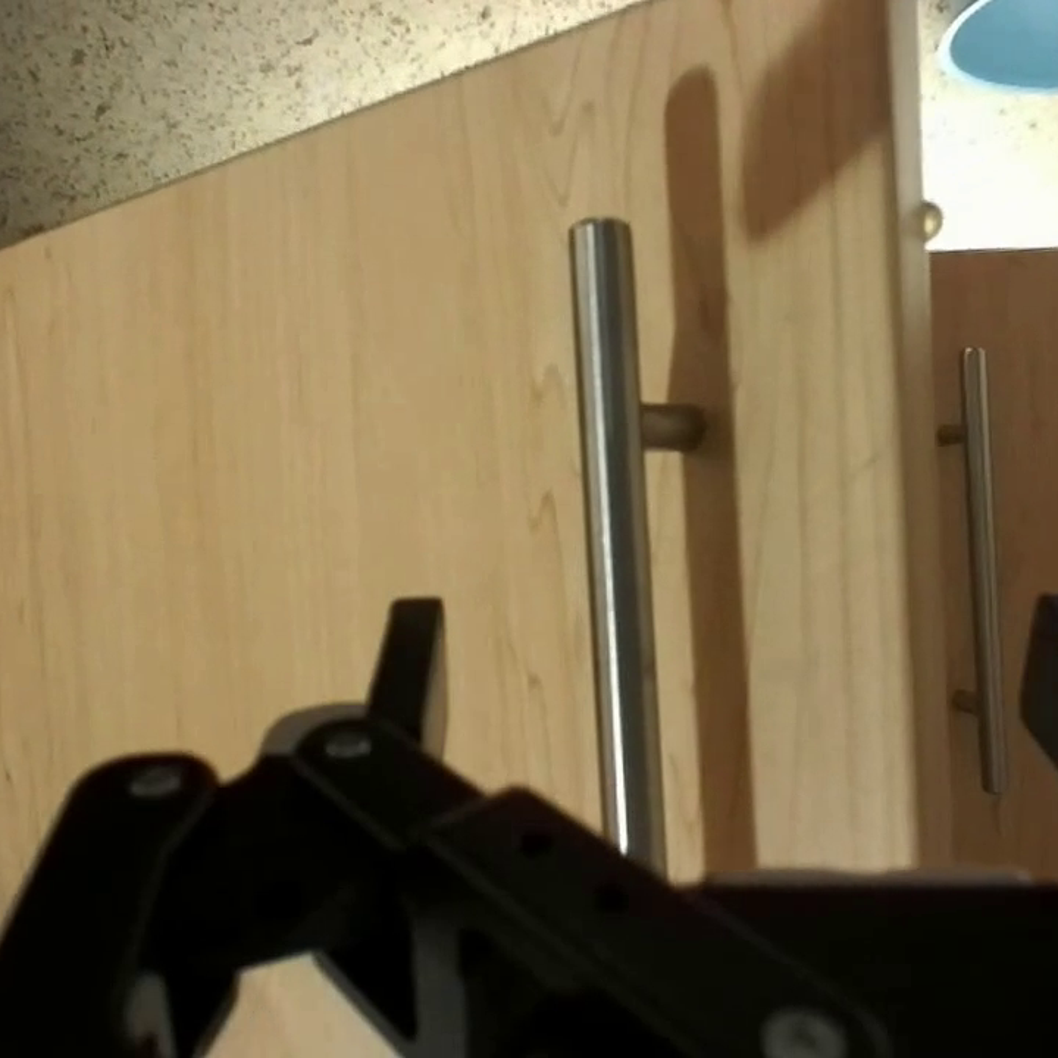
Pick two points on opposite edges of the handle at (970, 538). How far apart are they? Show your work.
Real size ≈ 19.7 cm
Edge pixels: (961, 361), (983, 788)
Size in the image = √((983 - 961)² + (788 - 361)²) = 428 px
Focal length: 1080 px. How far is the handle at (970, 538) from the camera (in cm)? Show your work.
Depth = focal length · real size / size in the image = 1080 · 19.7 / 428 = 49.7 cm
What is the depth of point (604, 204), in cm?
23.6
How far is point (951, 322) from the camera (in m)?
0.517
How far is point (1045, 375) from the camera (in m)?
0.525
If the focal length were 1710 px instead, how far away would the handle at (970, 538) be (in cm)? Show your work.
Depth = focal length · real size / size in the image = 1710 · 19.7 / 428 = 78.7 cm
